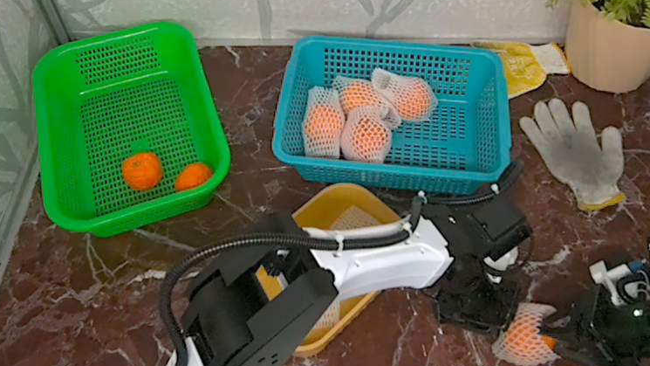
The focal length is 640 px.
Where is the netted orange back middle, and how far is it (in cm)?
(413, 100), 105.6 cm
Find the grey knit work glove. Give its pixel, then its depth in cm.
(590, 164), 104.7 cm
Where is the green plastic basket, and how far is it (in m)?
(87, 93), 1.142 m
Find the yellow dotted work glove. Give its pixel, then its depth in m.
(528, 65), 1.186 m
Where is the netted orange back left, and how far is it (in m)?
(353, 92), 1.075 m
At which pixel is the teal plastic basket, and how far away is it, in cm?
(466, 141), 109.2 cm
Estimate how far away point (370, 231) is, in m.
0.62
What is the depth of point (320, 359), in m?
0.86
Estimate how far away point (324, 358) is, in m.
0.86
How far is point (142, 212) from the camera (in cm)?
89.7
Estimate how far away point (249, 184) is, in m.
1.04
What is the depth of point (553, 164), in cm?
105.5
